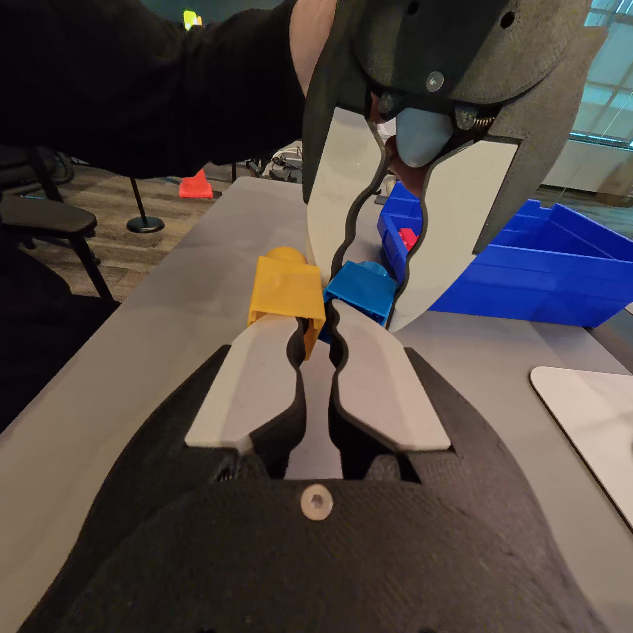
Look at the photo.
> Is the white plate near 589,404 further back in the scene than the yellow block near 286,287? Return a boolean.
true
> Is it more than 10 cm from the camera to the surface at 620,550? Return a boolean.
true
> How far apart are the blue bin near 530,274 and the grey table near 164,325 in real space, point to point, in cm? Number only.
39.6
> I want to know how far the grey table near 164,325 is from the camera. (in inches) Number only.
10.5
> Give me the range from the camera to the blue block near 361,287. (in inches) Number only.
5.2
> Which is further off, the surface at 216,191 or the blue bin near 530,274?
surface at 216,191
